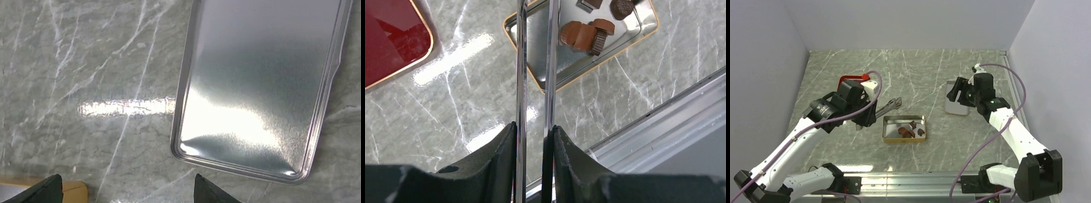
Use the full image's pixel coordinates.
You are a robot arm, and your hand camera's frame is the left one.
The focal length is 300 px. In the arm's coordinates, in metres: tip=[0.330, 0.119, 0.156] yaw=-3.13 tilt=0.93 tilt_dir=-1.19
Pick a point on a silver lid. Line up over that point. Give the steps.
Silver lid: pixel (258, 74)
Spot straight below the gripper: (199, 162)
Gap right in the image ≈ 0.051 m
Gap up in the image ≈ 0.077 m
Image right, in the arm's axes = (cos(yaw), sin(yaw)) = (cos(-3.13), sin(-3.13)) = (-1.000, -0.012)
Image up, in the arm's axes = (-sin(yaw), cos(yaw)) = (0.012, -1.000)
Move = gap right × image right + gap up × image up = 0.051 × (-1.000, -0.012) + 0.077 × (0.012, -1.000) = (-0.050, -0.078) m
Target = tip + move = (0.330, 0.119) + (-0.050, -0.078) = (0.280, 0.041) m
Length of the move = √((-0.050)² + (-0.078)²) = 0.093 m
Already lined up (within 0.02 m)? 0.093 ≥ 0.02, so no
